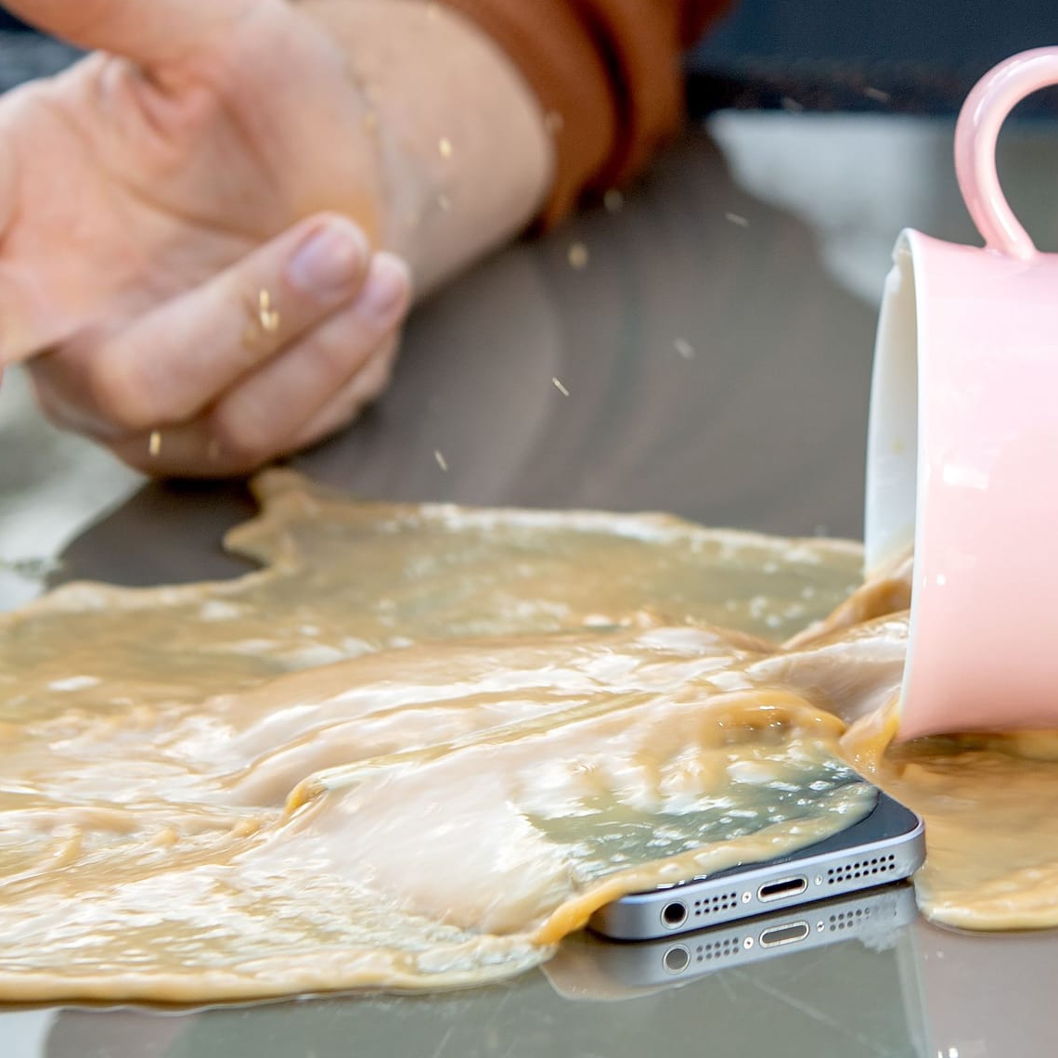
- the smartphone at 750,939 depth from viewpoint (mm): 417
